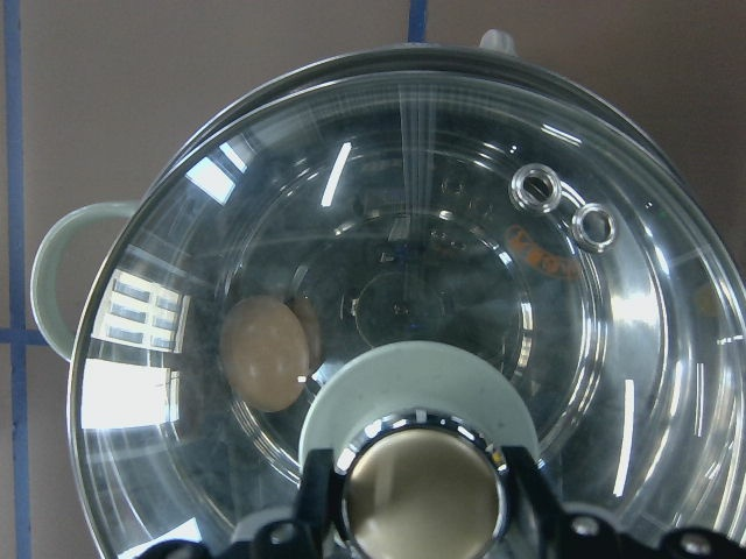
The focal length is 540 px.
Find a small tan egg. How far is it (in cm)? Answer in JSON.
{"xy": [262, 337], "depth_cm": 26.0}
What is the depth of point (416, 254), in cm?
28.8
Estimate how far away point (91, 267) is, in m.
0.332
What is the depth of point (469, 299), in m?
0.290
